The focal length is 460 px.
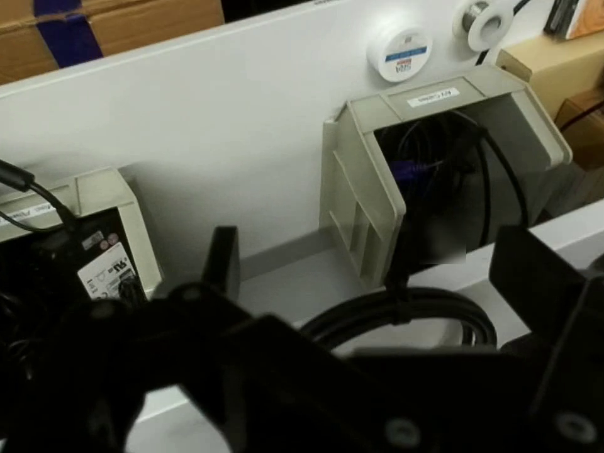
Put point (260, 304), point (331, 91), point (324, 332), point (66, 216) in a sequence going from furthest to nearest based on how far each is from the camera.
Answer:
point (260, 304)
point (331, 91)
point (66, 216)
point (324, 332)

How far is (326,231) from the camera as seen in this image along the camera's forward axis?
0.722m

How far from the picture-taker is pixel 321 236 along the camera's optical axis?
725mm

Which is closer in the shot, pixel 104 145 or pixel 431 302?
pixel 431 302

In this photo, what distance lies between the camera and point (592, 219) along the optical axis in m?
0.322

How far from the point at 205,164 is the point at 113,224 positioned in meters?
0.141

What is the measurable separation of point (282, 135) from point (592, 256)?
1.132ft

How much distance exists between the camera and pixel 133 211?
1.461 feet

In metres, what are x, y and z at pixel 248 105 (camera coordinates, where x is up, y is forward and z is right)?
(0.134, 0.511, -0.059)

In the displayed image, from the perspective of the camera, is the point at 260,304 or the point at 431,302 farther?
the point at 260,304

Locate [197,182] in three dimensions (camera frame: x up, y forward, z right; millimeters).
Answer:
(54, 559, -127)

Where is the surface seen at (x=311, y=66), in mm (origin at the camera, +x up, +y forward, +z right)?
(175, 506, 11)

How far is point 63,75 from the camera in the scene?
419mm

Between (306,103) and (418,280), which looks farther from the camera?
(306,103)

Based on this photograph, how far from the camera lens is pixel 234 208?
613mm

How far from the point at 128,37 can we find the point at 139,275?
27.5 centimetres

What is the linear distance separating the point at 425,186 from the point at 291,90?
0.721ft

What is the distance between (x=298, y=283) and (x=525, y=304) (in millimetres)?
584

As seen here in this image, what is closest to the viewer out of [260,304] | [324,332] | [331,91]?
[324,332]

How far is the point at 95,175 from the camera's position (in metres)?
0.474

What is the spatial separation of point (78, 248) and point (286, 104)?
10.60 inches

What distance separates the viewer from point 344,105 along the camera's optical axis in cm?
55.9

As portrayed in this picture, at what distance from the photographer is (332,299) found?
0.686 m
